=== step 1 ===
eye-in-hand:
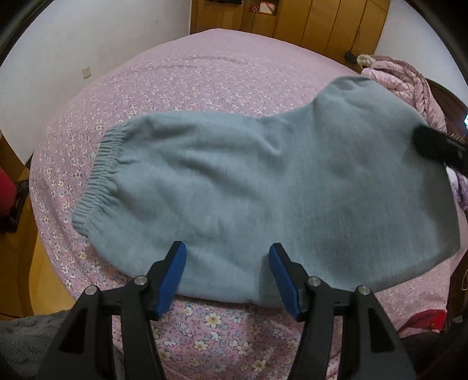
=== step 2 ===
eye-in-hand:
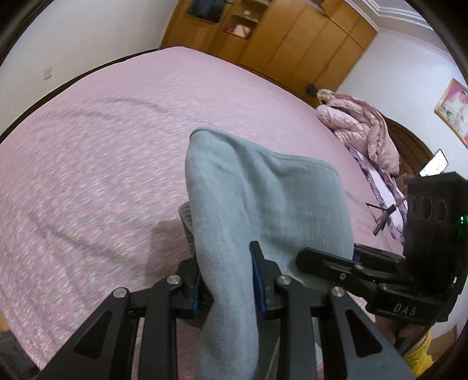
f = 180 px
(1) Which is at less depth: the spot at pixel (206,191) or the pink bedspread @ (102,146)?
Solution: the spot at pixel (206,191)
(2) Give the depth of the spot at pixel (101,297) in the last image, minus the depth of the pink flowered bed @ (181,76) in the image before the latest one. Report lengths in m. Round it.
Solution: -0.12 m
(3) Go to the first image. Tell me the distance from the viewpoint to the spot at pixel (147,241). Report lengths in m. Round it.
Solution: ~0.12 m
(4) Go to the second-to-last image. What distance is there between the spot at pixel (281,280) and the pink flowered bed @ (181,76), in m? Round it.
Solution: ~0.34 m
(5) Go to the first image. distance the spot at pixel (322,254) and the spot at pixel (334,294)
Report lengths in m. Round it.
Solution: ~0.06 m
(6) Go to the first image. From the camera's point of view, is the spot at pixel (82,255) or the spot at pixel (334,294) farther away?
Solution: the spot at pixel (82,255)
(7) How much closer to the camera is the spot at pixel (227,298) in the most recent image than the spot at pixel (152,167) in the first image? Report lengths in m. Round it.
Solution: 0.06 m
